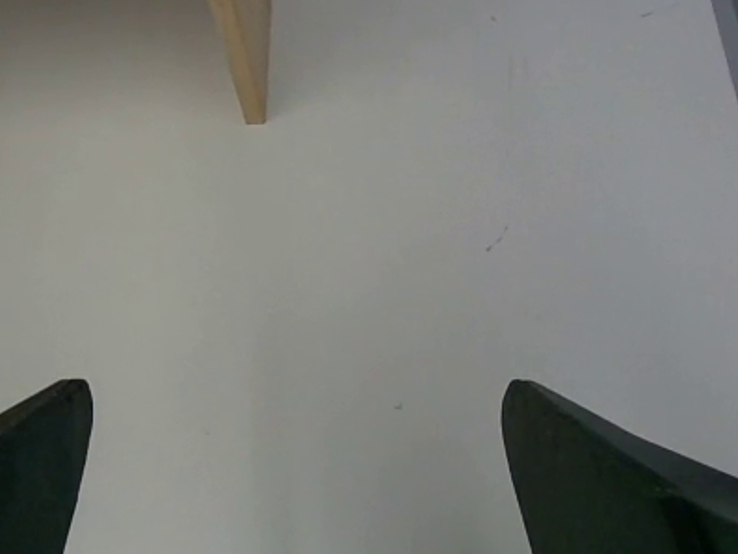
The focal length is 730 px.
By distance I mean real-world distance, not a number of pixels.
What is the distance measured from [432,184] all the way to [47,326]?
0.28m

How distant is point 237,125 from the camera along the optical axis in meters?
0.54

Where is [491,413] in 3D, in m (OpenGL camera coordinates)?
(0.073, -0.082, -0.443)

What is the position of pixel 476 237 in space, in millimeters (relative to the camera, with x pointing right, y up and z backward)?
(71, 26, -493)

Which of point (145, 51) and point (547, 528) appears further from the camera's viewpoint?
point (145, 51)

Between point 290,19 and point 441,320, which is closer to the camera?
point 441,320

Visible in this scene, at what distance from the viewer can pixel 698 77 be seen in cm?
54.3

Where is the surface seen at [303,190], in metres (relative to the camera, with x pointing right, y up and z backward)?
(-0.046, 0.060, -0.513)

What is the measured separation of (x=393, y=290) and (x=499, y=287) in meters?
0.07

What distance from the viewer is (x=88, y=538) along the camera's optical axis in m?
0.41

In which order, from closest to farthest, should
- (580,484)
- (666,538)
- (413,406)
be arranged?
(666,538), (580,484), (413,406)

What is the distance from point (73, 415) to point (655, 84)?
0.51 m

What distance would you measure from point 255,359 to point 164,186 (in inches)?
5.95

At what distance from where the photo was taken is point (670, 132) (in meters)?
0.52

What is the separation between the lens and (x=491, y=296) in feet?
1.56

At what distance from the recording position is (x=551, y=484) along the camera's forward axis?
0.405 feet

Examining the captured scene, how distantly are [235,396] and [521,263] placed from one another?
0.668 feet

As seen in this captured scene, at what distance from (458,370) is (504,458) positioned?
5.9 centimetres

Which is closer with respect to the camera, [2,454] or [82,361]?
[2,454]

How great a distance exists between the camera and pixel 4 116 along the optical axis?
551 mm

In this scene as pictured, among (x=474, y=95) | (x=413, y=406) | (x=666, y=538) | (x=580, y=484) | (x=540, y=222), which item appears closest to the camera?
(x=666, y=538)

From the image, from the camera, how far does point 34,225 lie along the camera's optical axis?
50.8cm

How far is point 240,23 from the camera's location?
451mm
